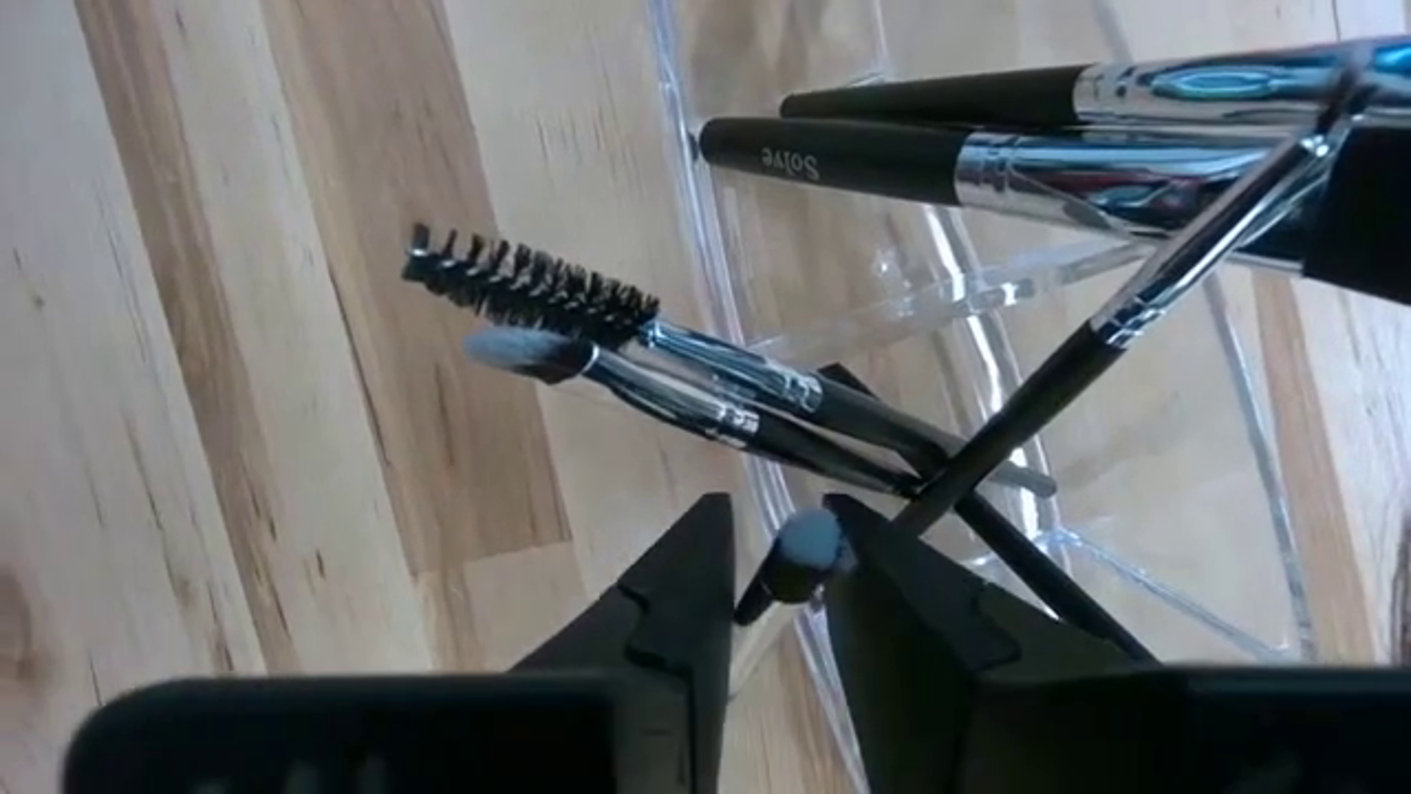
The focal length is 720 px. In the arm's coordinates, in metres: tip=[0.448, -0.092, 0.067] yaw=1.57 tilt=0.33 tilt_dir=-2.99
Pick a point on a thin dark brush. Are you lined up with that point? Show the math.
Thin dark brush: pixel (810, 543)
Where the gripper would land: (775, 465)
Offset right in the image ≈ 0.003 m
Offset up in the image ≈ 0.000 m
Image right, in the arm's axes = (cos(yaw), sin(yaw)) = (cos(1.57), sin(1.57)) = (0.001, 1.000)
Image up, in the arm's axes = (-sin(yaw), cos(yaw)) = (-1.000, 0.001)
Move = offset right × image right + offset up × image up = 0.003 × (0.001, 1.000) + 0.000 × (-1.000, 0.001) = (0.000, 0.003) m
New position = tip + move = (0.448, -0.092) + (0.000, 0.003) = (0.448, -0.089) m
Distance to move = √(0.000² + 0.003²) = 0.003 m
Lined up (within 0.02 m)? 0.003 < 0.02, so yes
